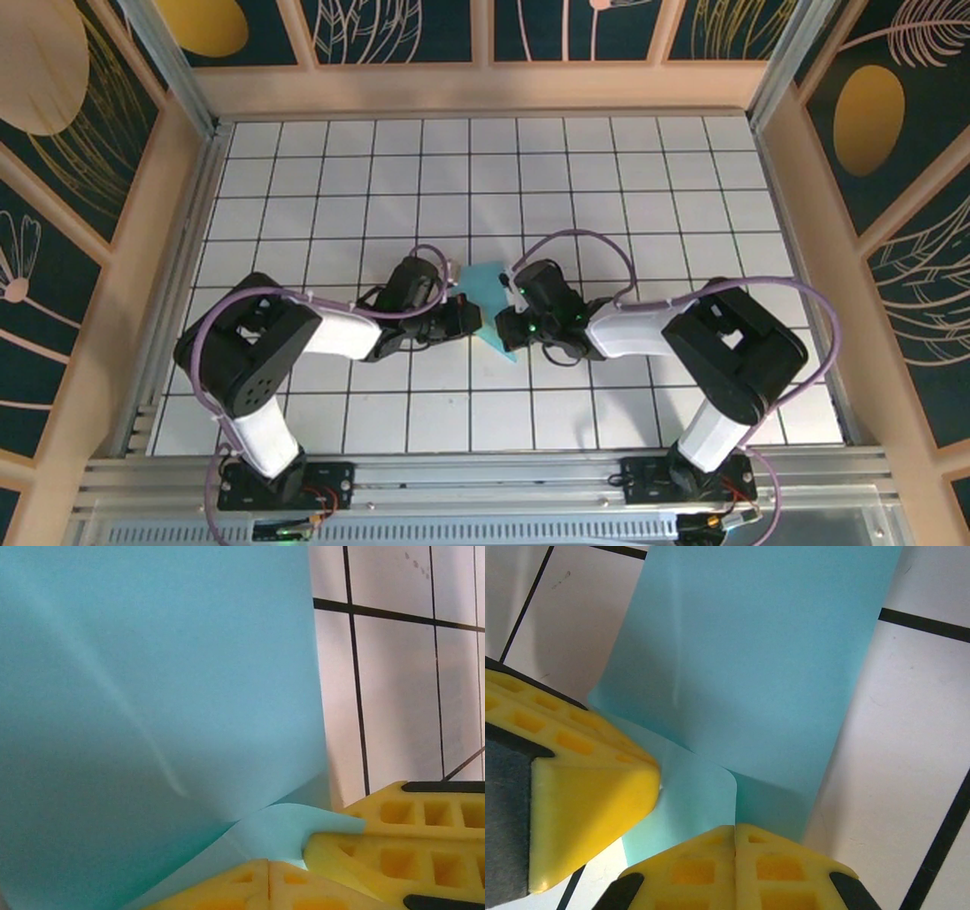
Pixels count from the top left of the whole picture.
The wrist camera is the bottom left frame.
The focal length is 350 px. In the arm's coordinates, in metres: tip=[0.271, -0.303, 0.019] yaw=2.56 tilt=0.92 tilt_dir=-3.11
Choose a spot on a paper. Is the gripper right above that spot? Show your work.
Paper: pixel (156, 697)
Going straight down, the gripper lands at: (238, 870)
Gap right in the picture ≈ -0.027 m
Gap up in the picture ≈ 0.047 m
Picture right, in the arm's axes = (cos(yaw), sin(yaw)) = (cos(2.56), sin(2.56)) = (-0.836, 0.549)
Picture up, in the arm's axes = (-sin(yaw), cos(yaw)) = (-0.549, -0.836)
Move = gap right * picture right + gap up * picture up = -0.027 * (-0.836, 0.549) + 0.047 * (-0.549, -0.836) = (-0.003, -0.054) m
Target = tip + move = (0.271, -0.303) + (-0.003, -0.054) = (0.268, -0.357) m
Distance to move = sqrt((-0.003)^2 + (-0.054)^2) = 0.054 m
Lined up (within 0.02 m)? 0.054 >= 0.02, so no
